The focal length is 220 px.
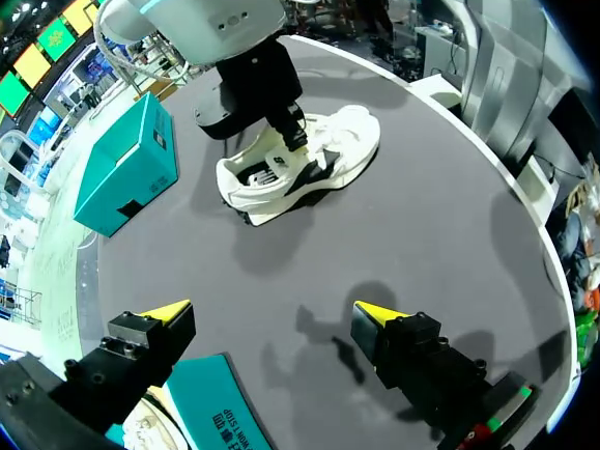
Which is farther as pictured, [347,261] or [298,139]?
[347,261]

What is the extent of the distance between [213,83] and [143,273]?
2.276 ft

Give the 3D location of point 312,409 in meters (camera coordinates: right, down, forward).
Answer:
(0.025, 0.263, 0.232)

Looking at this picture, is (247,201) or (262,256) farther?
(262,256)

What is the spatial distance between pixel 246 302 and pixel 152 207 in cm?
34.7

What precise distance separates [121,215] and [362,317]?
594 mm

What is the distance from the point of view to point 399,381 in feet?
0.21

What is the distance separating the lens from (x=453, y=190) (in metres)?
0.32

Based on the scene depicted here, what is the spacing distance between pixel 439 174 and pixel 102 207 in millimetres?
741

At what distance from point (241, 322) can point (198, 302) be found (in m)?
0.09

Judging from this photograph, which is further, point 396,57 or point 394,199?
point 396,57

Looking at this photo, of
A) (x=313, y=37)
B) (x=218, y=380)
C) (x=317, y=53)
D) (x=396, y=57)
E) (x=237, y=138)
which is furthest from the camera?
(x=313, y=37)

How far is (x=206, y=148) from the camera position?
483mm

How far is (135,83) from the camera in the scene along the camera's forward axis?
149.1cm

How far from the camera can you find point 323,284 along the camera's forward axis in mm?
306

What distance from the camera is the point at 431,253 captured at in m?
0.29

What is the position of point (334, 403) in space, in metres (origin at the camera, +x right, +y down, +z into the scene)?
(0.055, 0.251, 0.230)

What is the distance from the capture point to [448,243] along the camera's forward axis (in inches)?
11.27

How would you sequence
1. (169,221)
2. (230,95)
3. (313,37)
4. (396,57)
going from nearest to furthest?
(230,95) < (169,221) < (396,57) < (313,37)

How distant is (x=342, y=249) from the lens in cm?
32.1

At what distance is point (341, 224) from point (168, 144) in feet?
1.63

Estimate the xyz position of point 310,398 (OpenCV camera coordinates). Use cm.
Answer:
(2.1, 24.6, 24.0)

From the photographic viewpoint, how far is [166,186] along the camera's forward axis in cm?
45.4
